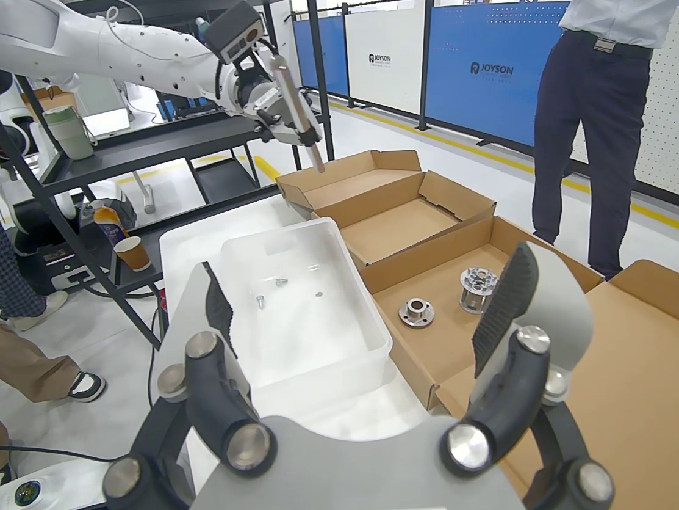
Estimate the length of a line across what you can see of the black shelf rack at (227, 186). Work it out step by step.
Physical span ≈ 51.6 cm
Opposite edges: (61, 235), (199, 116)
Apparent span = √((199 - 61)² + (235 - 116)²) = 182 px
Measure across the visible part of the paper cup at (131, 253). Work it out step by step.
Physical span ≈ 11.0 cm
Opposite edges: (124, 239), (140, 270)
Apparent span = √((140 - 124)² + (270 - 239)²) = 35 px
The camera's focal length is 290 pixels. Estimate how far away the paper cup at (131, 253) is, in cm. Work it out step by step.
Distance from the camera = focal length · physical span / apparent span = 290 · 11.0 / 35 = 91.1 cm
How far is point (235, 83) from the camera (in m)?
0.404
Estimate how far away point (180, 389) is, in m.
0.073
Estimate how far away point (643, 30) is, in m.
0.721
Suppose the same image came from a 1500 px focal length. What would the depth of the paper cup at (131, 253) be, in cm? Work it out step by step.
Distance from the camera = focal length · physical span / apparent span = 1500 · 11.0 / 35 = 471.4 cm
